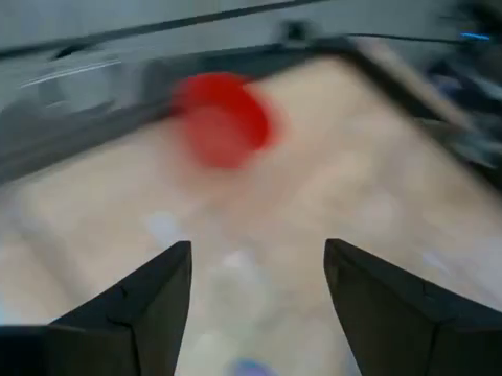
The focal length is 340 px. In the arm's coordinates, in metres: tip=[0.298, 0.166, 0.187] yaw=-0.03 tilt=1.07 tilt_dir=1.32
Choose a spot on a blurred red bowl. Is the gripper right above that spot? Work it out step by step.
Blurred red bowl: pixel (222, 117)
Where the gripper would land: (144, 369)
Gap right in the picture ≈ 0.047 m
Gap up in the picture ≈ 0.272 m
Picture right, in the arm's axes = (cos(yaw), sin(yaw)) = (cos(-0.03), sin(-0.03)) = (1.000, -0.030)
Picture up, in the arm's axes = (-sin(yaw), cos(yaw)) = (0.030, 1.000)
Move = gap right × picture right + gap up × picture up = 0.047 × (1.000, -0.030) + 0.272 × (0.030, 1.000) = (0.055, 0.271) m
New position = tip + move = (0.298, 0.166) + (0.055, 0.271) = (0.353, 0.437) m
Length of the move = √(0.055² + 0.271²) = 0.277 m
Lined up (within 0.02 m)? 0.277 ≥ 0.02, so no
